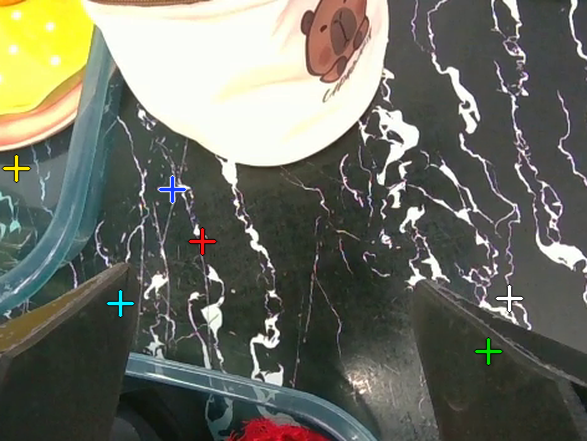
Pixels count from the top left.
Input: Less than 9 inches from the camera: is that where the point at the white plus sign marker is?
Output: Nope
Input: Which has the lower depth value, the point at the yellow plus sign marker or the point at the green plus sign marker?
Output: The point at the green plus sign marker
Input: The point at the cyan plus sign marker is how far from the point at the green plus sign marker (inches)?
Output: 3.8 inches
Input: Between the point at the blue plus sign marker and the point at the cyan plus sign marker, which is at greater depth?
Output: The point at the blue plus sign marker
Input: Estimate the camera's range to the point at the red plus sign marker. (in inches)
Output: 14.0 inches
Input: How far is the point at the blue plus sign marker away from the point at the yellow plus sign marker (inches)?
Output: 5.1 inches
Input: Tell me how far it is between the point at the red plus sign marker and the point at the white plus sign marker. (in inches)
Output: 8.6 inches
